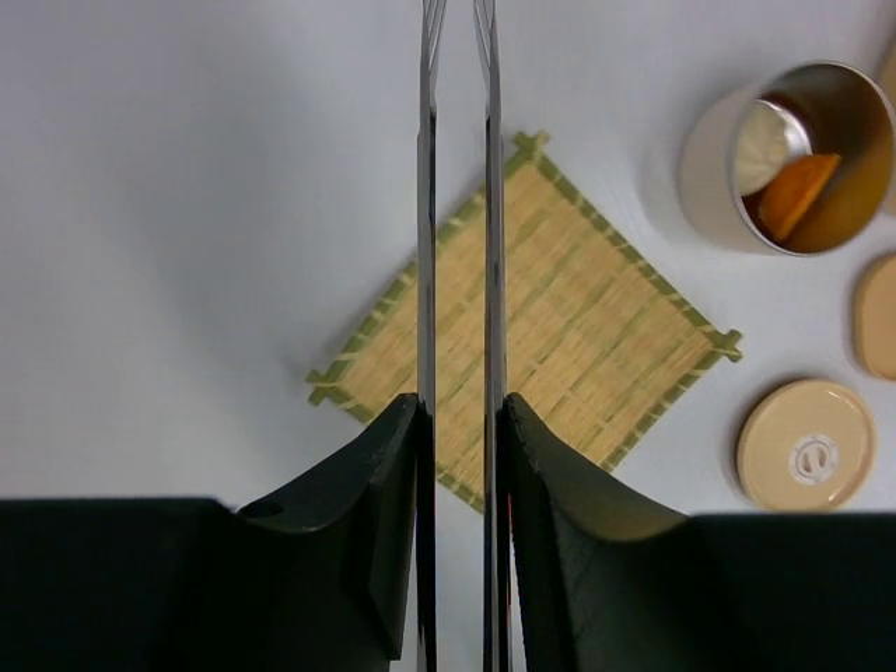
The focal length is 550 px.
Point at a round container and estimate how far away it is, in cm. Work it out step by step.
Pixel: (842, 108)
Endpoints: (783, 252), (790, 70)
Apparent size = sqrt((790 - 783)^2 + (252 - 70)^2) = 182 px
Real size ≈ 11.3 cm
Depth = focal length * real size / apparent size = 550 * 11.3 / 182 = 34.1 cm
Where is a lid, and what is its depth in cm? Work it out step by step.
Pixel: (872, 335)
Endpoints: (875, 263), (875, 374)
Apparent size = 374 - 263 = 111 px
Real size ≈ 8.8 cm
Depth = focal length * real size / apparent size = 550 * 8.8 / 111 = 43.6 cm
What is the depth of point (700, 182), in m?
0.353
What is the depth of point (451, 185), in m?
0.361
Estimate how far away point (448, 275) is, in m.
0.364
